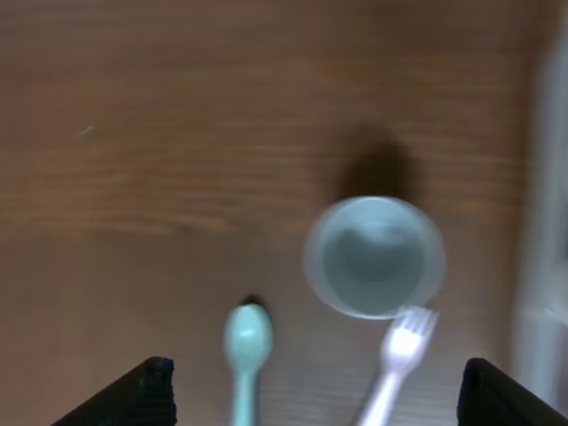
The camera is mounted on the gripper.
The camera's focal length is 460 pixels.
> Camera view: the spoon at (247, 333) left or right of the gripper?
Left
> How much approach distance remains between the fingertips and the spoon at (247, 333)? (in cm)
22.5 centimetres
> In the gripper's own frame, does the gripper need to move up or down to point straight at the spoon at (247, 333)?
Down
